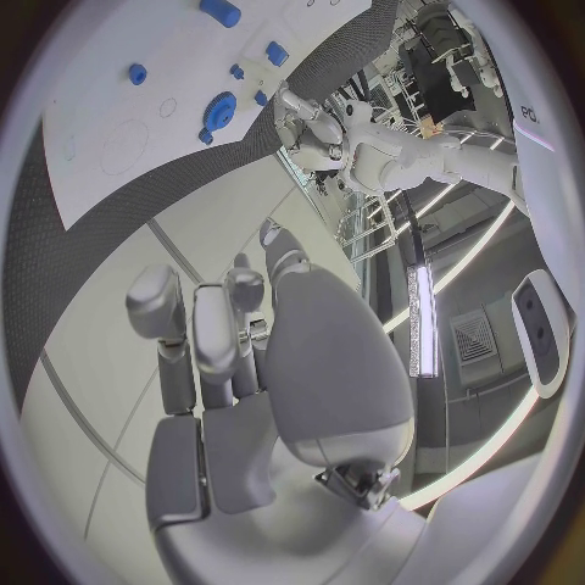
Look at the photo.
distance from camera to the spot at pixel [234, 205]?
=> 1106 mm
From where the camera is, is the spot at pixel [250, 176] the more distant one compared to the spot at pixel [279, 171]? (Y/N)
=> N
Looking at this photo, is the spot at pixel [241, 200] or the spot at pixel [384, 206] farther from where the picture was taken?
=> the spot at pixel [384, 206]
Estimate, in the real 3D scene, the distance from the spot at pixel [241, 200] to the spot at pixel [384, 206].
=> 1295 mm
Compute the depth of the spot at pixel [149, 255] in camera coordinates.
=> 698 mm
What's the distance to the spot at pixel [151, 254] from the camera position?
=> 708 mm
